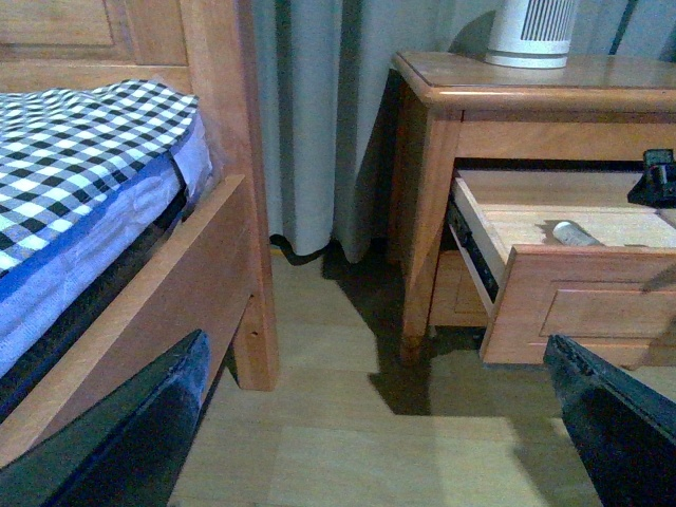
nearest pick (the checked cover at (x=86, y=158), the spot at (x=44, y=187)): The spot at (x=44, y=187).
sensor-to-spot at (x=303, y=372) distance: 76.9 centimeters.
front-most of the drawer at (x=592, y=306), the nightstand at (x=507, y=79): The drawer.
